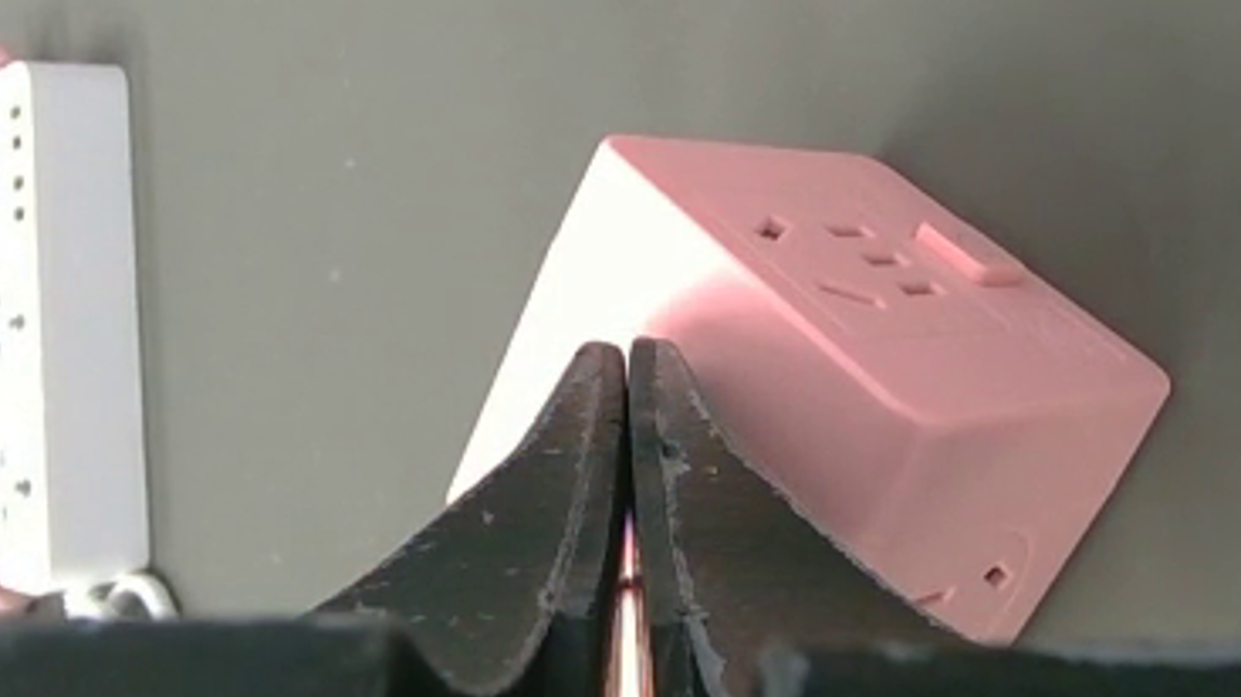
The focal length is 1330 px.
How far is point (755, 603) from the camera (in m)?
0.079
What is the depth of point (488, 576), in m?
0.083
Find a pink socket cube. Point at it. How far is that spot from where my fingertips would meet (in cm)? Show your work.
Where the fingertips would meet: pixel (636, 370), depth ≈ 14.9 cm
Pink socket cube: pixel (945, 414), depth ≈ 13.3 cm
Ahead = object depth − fingertip depth = 13.3 − 14.9 = -1.6 cm
Right of the fingertips ≈ 3.1 cm
Down from the fingertips ≈ 0.2 cm
Distance = √(ahead² + right² + down²) = √((-1.6)² + 3.1² + 0.2²) = 3.5 cm
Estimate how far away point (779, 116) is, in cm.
22.0
